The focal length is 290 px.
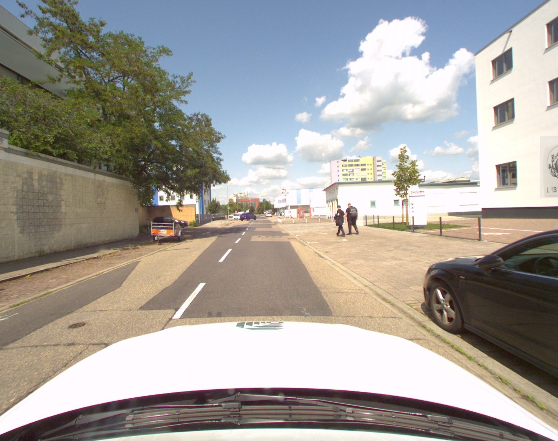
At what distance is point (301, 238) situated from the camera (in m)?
18.1

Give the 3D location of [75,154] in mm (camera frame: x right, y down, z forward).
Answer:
(-8528, -2736, 11393)

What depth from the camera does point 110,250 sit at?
13589mm

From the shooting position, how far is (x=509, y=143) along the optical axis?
2243cm

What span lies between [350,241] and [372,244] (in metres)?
1.94

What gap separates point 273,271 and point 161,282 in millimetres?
2748

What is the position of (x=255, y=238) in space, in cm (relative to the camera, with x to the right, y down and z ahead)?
(-156, 112, 1858)

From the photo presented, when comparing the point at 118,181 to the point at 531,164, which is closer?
the point at 118,181

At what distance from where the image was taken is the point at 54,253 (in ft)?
37.4

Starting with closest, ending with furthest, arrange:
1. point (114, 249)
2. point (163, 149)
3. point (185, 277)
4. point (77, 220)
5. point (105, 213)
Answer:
point (185, 277) < point (77, 220) < point (114, 249) < point (105, 213) < point (163, 149)

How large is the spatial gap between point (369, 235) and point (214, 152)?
1451cm

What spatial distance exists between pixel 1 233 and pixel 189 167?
36.6 feet

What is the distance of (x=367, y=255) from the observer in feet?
32.9

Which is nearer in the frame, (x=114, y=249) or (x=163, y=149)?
(x=114, y=249)

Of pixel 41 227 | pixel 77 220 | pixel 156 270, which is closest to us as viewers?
pixel 156 270

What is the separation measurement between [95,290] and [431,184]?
36.2 m

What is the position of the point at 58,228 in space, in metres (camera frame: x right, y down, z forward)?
(-9.41, 0.36, 11.58)

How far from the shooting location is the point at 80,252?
12229 millimetres

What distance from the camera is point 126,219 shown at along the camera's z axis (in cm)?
1775

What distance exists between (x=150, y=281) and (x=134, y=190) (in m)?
14.3

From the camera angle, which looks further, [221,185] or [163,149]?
[221,185]

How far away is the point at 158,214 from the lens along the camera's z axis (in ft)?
118

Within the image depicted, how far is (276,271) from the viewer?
754 centimetres
